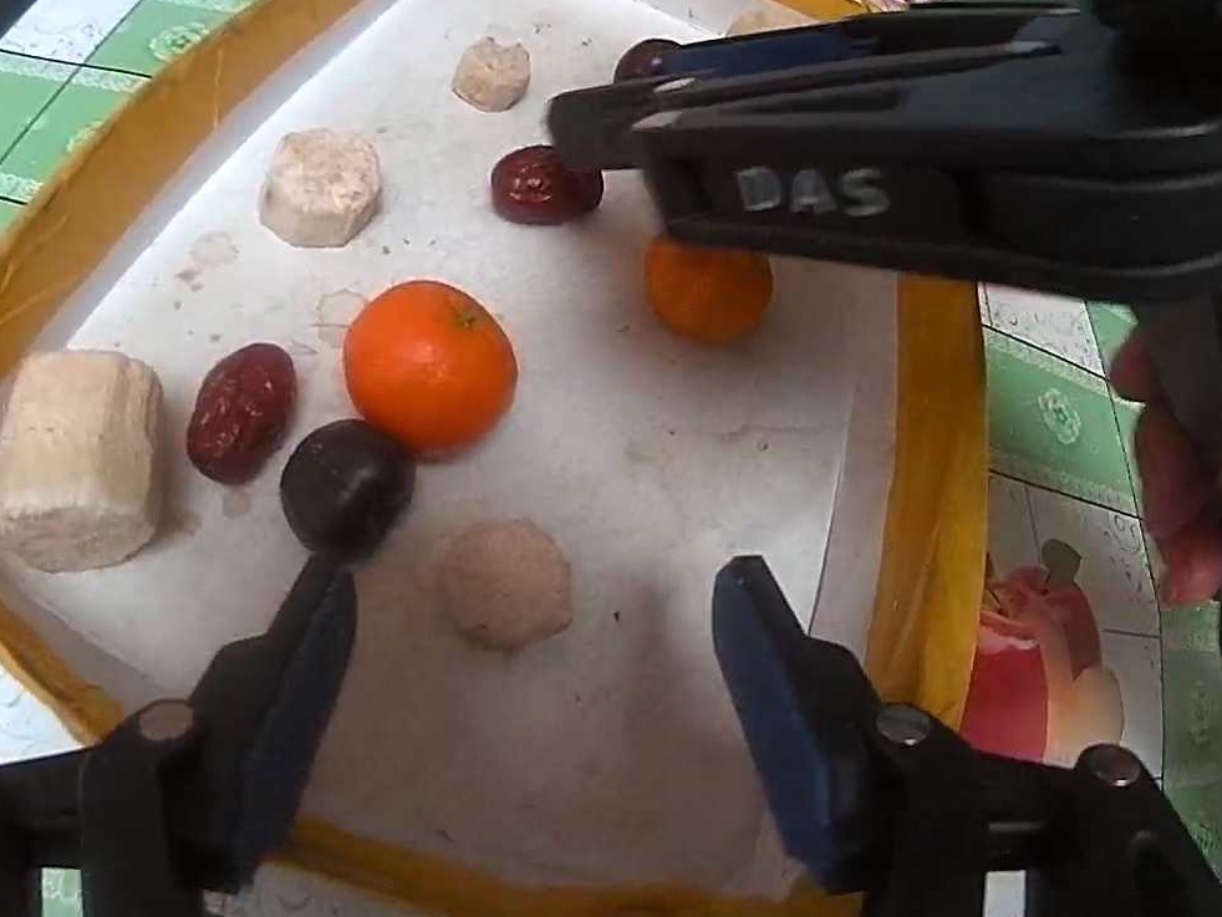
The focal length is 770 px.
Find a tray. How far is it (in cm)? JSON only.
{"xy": [531, 799], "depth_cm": 12.6}
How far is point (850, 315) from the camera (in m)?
0.211
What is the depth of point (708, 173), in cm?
9.6
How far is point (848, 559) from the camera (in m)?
0.159
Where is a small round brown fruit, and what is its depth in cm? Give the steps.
Location: (531, 187)
Edges: (490, 184), (602, 184)
Apparent size = 602 − 490 = 112 px
Physical size ≈ 3.0 cm
Distance from the camera = focal length × physical size / apparent size = 770 × 3.0 / 112 = 20.6 cm
